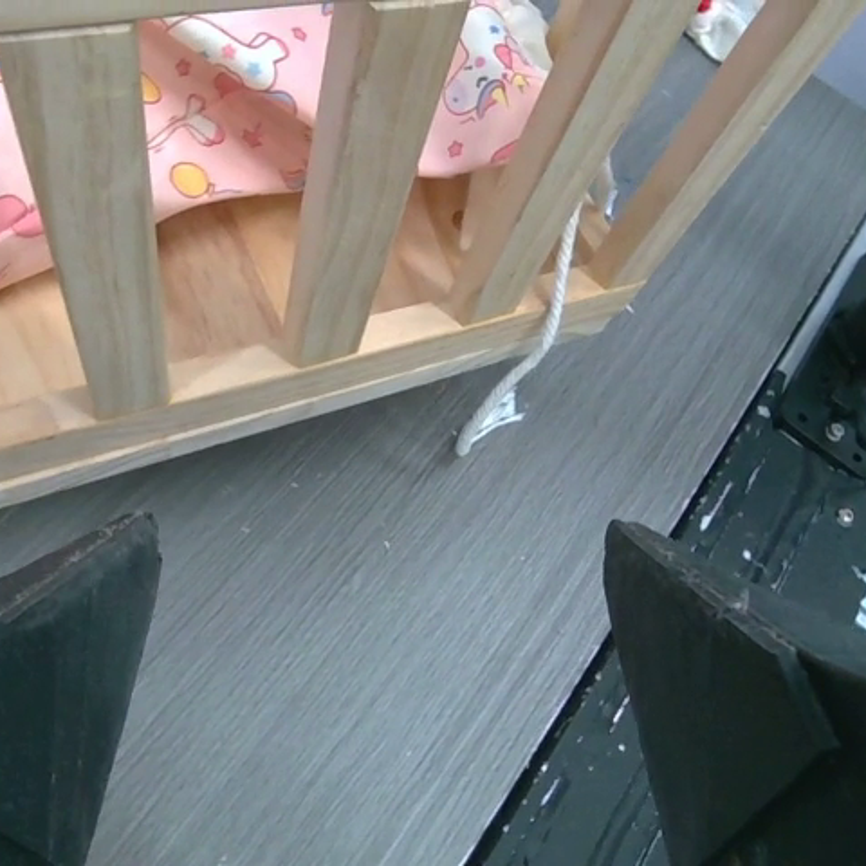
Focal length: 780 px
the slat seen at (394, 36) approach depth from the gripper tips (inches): 3.8
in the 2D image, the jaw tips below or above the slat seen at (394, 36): below
